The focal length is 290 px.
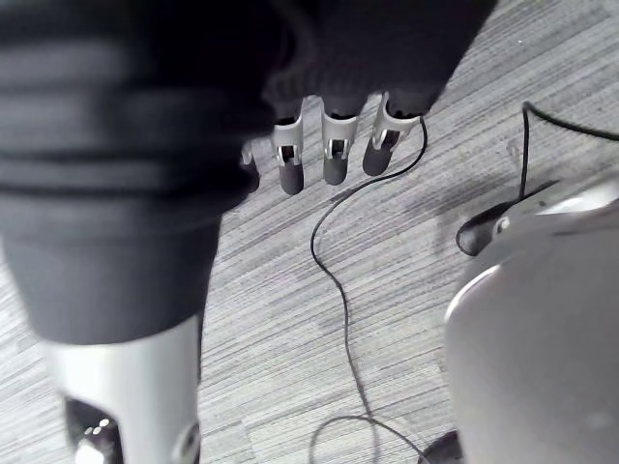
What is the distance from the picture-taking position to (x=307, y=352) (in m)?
0.620

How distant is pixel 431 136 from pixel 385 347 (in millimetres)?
420

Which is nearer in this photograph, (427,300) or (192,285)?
(192,285)

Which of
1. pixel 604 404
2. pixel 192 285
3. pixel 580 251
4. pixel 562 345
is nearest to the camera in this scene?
pixel 192 285

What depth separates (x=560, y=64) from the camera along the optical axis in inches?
19.73

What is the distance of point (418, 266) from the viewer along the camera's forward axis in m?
0.562

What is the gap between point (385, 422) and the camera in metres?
0.574

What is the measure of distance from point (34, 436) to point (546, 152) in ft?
4.692

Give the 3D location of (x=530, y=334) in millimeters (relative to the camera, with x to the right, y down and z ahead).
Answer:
(128, 51, 163)

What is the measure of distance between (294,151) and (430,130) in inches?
19.66

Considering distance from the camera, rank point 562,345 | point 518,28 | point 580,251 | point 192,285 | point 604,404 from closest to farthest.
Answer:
point 192,285, point 604,404, point 562,345, point 580,251, point 518,28

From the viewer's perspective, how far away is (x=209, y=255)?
6.8cm

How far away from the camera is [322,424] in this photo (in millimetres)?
609

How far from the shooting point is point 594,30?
0.488 meters

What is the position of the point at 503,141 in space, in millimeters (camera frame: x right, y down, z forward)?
(363, -183, 523)

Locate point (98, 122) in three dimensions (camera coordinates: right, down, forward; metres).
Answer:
(-0.029, -0.018, 0.042)

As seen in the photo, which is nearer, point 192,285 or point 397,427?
point 192,285

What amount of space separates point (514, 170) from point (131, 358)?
63.1 cm

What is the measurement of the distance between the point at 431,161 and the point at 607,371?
497mm

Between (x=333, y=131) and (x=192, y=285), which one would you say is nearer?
(x=192, y=285)

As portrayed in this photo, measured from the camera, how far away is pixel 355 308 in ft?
1.950

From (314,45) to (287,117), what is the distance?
0.078m

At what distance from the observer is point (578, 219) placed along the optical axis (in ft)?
0.697
